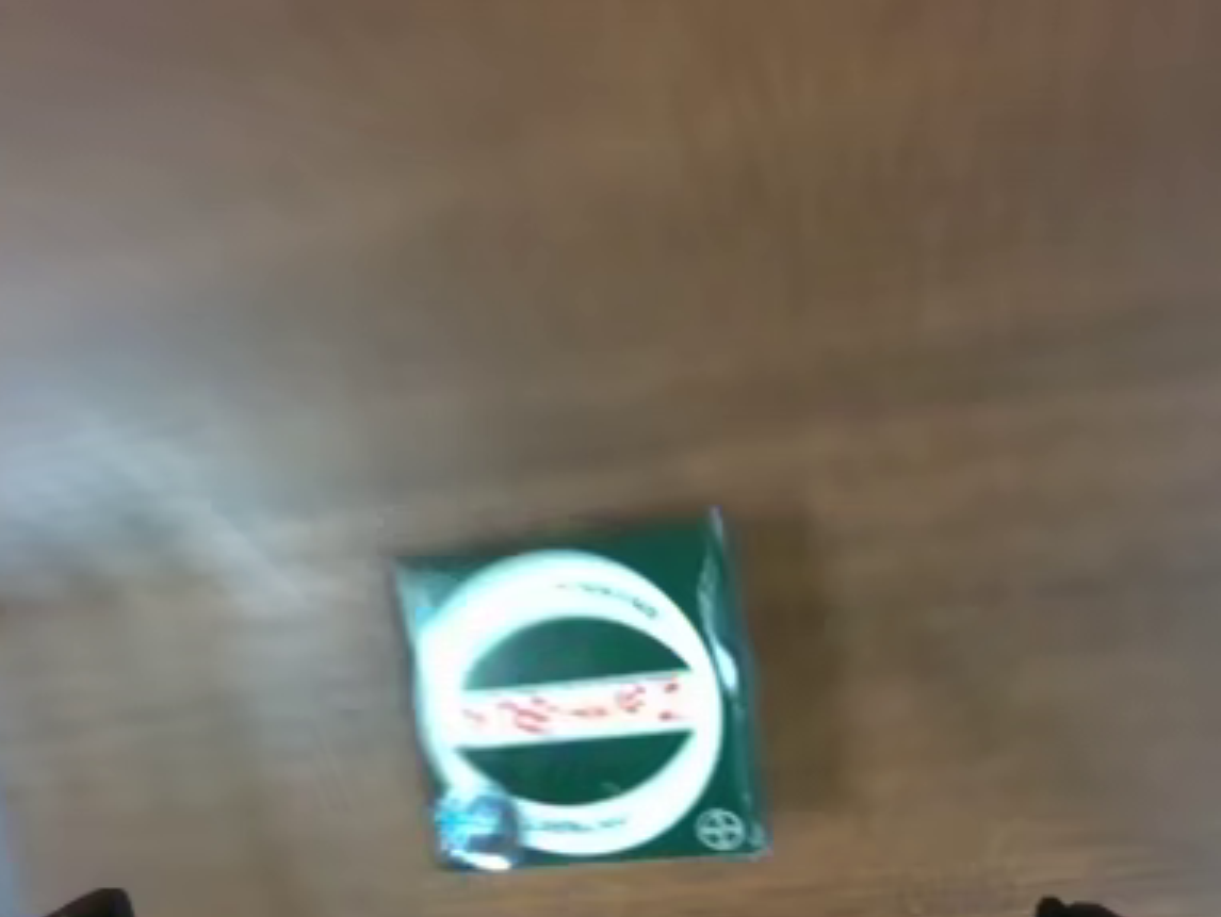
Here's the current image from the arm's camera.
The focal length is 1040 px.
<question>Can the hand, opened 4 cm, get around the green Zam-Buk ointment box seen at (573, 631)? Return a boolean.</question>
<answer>False</answer>
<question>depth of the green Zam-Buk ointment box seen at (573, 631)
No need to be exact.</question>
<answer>Roughly 19 cm.</answer>
